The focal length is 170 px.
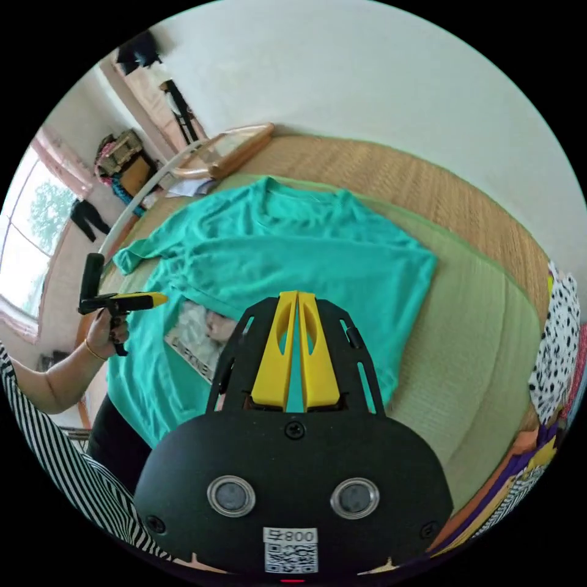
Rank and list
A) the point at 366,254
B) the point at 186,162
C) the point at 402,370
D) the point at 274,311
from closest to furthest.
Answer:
the point at 274,311 → the point at 402,370 → the point at 366,254 → the point at 186,162

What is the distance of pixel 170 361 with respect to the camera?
1.023 feet

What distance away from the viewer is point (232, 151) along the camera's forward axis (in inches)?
18.70

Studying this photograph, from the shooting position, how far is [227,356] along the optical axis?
73mm

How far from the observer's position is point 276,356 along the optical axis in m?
0.07

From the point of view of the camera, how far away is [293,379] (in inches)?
9.80

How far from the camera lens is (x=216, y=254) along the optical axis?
1.268ft

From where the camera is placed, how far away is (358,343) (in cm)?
7.9

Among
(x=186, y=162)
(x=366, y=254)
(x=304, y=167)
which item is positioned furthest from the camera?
(x=186, y=162)

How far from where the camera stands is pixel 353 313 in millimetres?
274

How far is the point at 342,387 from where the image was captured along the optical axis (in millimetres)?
62

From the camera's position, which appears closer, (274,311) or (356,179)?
(274,311)

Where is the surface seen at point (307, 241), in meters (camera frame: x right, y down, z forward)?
(0.030, -0.115, 0.339)

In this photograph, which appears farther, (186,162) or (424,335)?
(186,162)

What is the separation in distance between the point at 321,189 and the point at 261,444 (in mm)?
478

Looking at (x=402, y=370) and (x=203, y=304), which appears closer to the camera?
(x=402, y=370)

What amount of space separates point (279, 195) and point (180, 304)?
14.99 inches

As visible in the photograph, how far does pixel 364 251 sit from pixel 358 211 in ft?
0.31

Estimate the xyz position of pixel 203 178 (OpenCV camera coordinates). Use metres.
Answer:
(-0.351, -0.466, 0.521)

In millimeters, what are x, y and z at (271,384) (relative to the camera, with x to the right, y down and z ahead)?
(-8, 35, 63)

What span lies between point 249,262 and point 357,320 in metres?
0.25

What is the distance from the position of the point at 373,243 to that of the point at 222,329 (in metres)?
0.35

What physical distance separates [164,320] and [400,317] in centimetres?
50.7
